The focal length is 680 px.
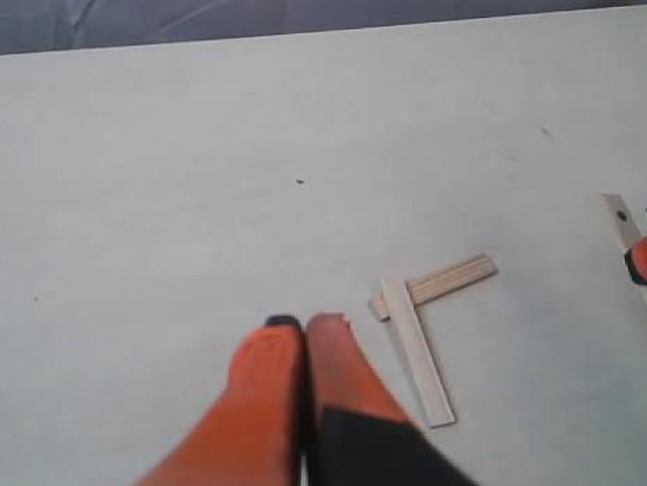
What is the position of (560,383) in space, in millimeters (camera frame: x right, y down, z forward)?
(168, 99, 508)

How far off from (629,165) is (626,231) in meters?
0.098

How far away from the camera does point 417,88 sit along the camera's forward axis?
0.685m

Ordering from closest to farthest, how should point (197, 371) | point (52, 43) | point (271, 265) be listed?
1. point (197, 371)
2. point (271, 265)
3. point (52, 43)

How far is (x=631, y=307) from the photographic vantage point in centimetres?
56.4

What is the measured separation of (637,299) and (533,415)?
15.5 centimetres

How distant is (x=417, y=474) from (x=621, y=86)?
0.772 m

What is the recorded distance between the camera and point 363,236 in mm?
556

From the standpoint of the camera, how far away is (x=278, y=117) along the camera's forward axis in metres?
0.622

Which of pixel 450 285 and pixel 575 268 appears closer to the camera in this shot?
pixel 450 285

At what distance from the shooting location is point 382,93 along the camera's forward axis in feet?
2.200

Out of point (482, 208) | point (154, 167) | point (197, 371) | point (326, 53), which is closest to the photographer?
point (197, 371)

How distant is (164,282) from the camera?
49.6 centimetres

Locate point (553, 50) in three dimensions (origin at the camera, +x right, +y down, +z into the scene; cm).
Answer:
(26.0, -21.8, 77.2)

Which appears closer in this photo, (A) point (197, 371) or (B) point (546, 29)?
(A) point (197, 371)

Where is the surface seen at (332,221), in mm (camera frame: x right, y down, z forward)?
(7, -18, 559)

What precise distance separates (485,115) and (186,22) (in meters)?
0.377

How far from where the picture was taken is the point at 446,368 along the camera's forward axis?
0.497 metres

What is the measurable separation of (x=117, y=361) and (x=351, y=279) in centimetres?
18.0

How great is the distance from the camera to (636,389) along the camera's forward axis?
51.7 centimetres

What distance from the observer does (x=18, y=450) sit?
411 millimetres

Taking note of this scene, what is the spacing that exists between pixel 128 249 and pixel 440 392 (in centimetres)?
24.6

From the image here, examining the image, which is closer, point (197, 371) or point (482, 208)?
point (197, 371)
